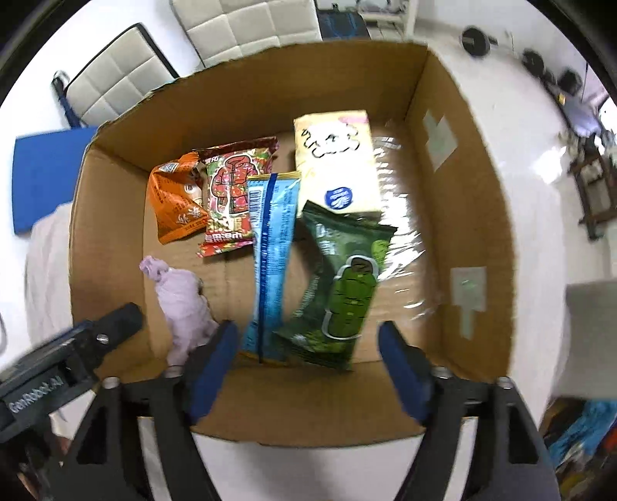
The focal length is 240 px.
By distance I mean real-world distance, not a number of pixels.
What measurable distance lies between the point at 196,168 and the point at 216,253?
0.288ft

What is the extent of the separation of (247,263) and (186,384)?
15.0 cm

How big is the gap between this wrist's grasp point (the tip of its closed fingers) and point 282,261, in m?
0.056

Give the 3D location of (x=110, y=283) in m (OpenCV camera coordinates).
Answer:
(-0.203, 0.024, 0.179)

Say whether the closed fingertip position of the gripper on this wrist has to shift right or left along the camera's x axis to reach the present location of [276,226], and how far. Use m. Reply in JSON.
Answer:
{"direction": "left", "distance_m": 0.023}

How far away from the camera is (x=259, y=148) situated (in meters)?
0.198

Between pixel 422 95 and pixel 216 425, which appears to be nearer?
pixel 216 425

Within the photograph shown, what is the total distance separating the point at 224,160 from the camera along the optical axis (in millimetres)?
196

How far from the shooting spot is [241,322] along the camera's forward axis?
0.677ft

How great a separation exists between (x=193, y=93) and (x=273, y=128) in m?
0.088

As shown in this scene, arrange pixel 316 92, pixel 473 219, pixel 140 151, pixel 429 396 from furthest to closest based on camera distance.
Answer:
1. pixel 140 151
2. pixel 316 92
3. pixel 473 219
4. pixel 429 396

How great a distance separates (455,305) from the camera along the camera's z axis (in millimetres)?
160

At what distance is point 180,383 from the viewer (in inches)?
2.63

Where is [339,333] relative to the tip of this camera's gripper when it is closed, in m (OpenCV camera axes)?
(0.020, 0.013, 0.026)

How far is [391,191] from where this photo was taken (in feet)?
0.653

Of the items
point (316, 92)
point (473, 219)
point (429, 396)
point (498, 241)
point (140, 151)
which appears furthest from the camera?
point (140, 151)

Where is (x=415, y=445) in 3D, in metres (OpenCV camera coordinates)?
(0.112, 0.194, 0.172)

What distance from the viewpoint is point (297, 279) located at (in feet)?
0.670

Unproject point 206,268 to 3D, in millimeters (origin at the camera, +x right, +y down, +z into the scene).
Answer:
(-99, 8, 216)

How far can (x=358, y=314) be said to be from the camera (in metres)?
0.156

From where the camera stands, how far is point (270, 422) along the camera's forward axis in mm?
120

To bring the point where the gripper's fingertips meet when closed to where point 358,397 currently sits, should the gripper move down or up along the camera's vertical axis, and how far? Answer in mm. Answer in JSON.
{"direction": "down", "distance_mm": 59}

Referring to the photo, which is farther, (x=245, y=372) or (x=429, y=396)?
(x=245, y=372)

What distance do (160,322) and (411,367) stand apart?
24.7 centimetres

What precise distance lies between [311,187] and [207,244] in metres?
0.109

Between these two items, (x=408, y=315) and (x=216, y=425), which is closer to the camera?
(x=216, y=425)

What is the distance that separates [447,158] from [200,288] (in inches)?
9.56
